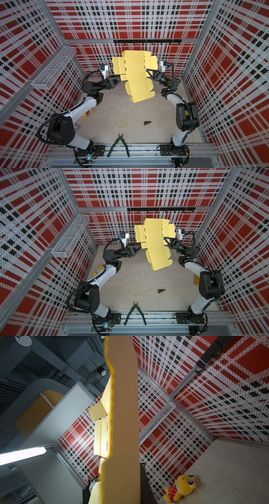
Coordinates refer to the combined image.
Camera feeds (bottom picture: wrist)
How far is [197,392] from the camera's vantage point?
560mm

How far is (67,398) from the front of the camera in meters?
0.939

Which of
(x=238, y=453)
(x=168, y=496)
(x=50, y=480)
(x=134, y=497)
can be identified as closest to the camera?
(x=134, y=497)

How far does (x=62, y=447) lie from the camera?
86.4cm

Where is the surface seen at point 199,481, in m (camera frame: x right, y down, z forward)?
(0.373, 0.349, 0.553)

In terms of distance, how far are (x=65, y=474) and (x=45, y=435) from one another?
1.334 feet

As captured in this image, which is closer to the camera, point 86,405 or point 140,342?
point 140,342

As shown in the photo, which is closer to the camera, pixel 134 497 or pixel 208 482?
pixel 134 497

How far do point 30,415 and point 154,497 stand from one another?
228.0cm

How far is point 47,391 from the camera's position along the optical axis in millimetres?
1595

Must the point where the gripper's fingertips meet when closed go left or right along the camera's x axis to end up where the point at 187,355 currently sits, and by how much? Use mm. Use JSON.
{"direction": "right", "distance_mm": 231}

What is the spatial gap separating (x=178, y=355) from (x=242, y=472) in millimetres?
577

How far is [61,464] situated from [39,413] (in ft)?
3.930

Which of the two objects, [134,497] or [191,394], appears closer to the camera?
[134,497]

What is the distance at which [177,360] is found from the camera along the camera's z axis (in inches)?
19.17

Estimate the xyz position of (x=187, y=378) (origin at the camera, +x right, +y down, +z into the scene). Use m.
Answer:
(0.259, -0.189, 0.481)

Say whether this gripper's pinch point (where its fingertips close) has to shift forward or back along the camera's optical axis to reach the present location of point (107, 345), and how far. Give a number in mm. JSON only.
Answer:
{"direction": "back", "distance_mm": 36}

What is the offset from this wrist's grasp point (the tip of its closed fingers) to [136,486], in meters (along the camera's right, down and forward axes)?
(0.001, -0.008, -0.031)

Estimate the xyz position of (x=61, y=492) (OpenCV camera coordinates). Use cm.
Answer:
(-67.2, 62.8, 84.1)

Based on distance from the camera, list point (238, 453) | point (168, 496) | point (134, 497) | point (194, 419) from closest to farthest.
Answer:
point (134, 497), point (238, 453), point (168, 496), point (194, 419)

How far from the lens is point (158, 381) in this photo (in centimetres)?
81.6

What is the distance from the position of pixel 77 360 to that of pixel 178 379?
2296 mm

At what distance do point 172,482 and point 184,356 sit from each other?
831mm

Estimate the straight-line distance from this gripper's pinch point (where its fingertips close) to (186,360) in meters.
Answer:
0.523

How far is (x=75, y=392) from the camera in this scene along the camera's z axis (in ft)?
3.080

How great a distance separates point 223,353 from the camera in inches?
12.59

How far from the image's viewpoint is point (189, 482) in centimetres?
52.7
